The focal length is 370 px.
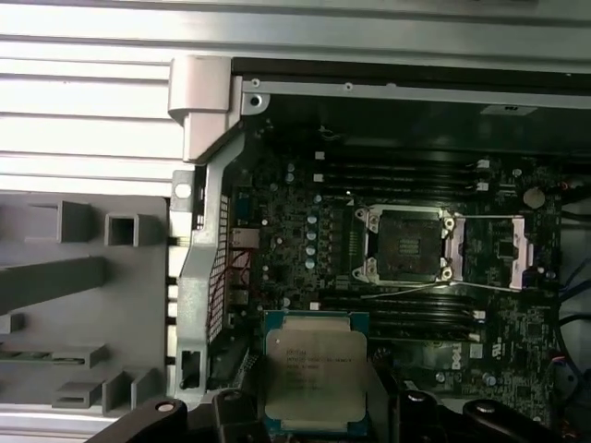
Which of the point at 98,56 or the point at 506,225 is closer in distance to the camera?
the point at 506,225

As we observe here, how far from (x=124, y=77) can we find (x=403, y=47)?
0.284 meters

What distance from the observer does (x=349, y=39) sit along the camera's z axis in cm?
36.6

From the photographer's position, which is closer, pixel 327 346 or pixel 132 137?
pixel 327 346

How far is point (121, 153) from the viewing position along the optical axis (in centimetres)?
36.8

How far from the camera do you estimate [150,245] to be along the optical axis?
14.17 inches

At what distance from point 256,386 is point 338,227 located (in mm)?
221

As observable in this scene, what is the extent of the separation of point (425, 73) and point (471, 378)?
28.4 centimetres

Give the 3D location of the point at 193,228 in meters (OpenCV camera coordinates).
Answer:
(-0.058, 0.001, 0.210)

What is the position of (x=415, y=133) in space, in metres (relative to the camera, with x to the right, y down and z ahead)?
(0.095, -0.073, 0.287)

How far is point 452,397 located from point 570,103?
0.267 m

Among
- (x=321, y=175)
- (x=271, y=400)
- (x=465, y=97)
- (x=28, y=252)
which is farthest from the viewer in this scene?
(x=28, y=252)

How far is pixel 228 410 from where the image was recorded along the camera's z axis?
10.0 cm

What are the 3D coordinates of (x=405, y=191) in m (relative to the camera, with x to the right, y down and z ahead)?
(0.104, -0.033, 0.341)

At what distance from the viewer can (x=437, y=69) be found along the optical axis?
19.3 cm

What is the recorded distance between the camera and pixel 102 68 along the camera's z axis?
1.214ft

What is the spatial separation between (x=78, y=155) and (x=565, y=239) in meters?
0.494

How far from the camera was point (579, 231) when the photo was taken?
355mm

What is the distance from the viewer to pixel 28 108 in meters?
0.370

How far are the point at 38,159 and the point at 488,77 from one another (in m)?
0.406

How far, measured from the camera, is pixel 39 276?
0.269 m

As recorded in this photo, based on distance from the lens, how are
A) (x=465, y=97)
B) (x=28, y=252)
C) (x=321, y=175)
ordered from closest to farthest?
1. (x=465, y=97)
2. (x=321, y=175)
3. (x=28, y=252)

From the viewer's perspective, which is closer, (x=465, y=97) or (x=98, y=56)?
(x=465, y=97)
